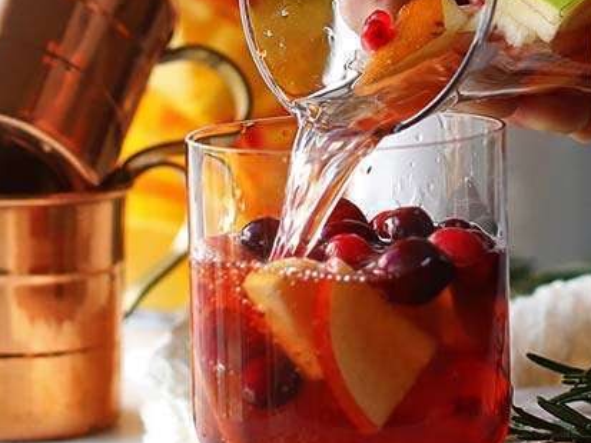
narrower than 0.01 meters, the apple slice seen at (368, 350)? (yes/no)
no
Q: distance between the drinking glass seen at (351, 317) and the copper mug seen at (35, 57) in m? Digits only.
0.186
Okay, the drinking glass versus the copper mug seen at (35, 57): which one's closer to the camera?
drinking glass
